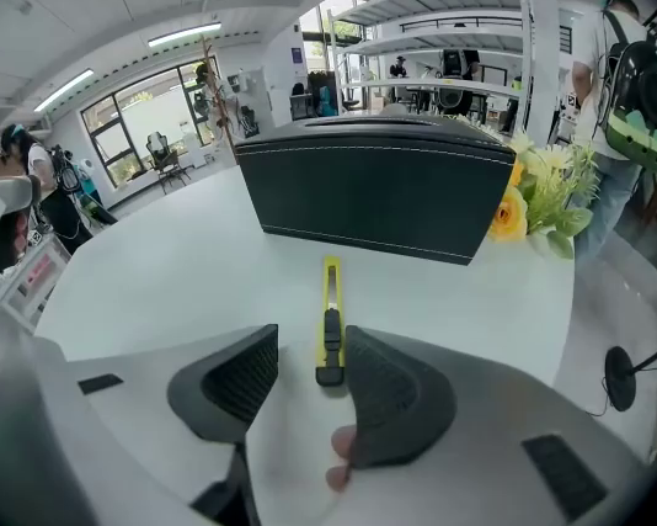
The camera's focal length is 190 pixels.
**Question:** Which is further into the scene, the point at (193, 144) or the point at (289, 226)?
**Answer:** point at (193, 144)

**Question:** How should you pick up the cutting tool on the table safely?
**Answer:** By its handle, with the blade retracted

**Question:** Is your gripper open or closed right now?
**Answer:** Open

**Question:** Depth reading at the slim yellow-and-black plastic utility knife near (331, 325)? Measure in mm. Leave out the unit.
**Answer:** 105

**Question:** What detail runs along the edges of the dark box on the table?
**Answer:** A line of light-coloured stitching runs along its edges.

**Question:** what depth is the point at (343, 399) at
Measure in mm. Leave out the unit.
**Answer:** 89

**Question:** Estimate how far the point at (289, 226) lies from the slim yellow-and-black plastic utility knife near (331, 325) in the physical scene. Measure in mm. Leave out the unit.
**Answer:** 97

